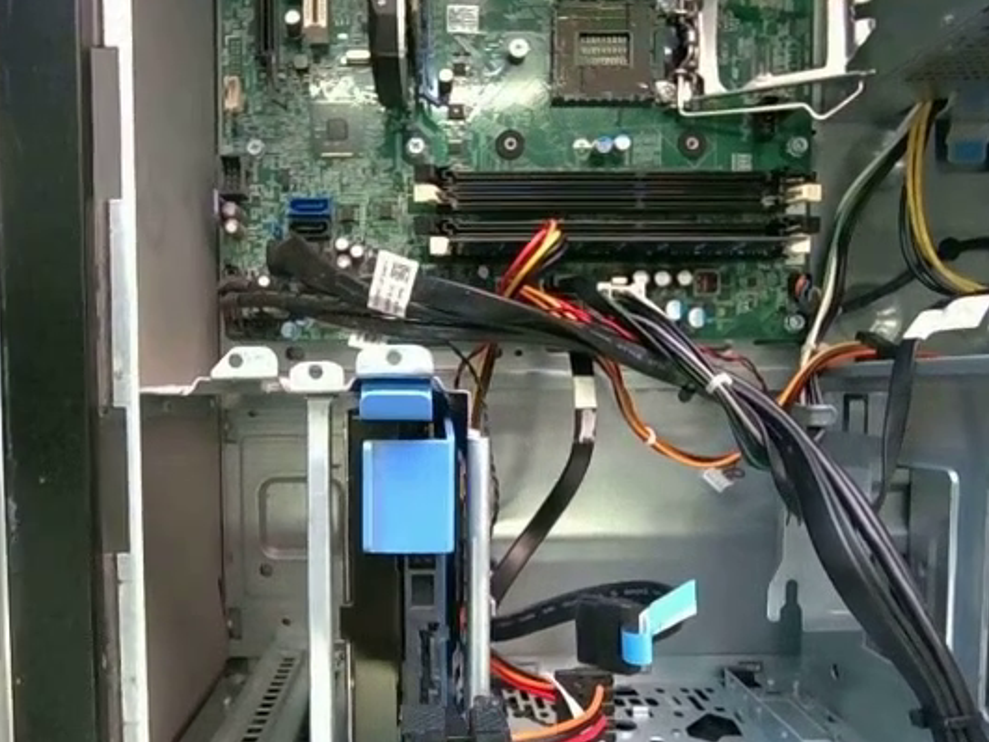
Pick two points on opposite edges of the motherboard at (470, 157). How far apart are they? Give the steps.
True size ~ 24.1 cm
Opposite edges: (220, 157), (811, 157)
Size in the image = 811 - 220 = 591 px
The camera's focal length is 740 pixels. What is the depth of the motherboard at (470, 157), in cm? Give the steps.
Distance from the camera = focal length * true size / size in the image = 740 * 24.1 / 591 = 30.2 cm
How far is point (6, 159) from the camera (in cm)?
15.0
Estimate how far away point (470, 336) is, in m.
0.245
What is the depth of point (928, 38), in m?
0.246
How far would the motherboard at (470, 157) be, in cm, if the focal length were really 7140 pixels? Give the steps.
Distance from the camera = focal length * true size / size in the image = 7140 * 24.1 / 591 = 291.2 cm
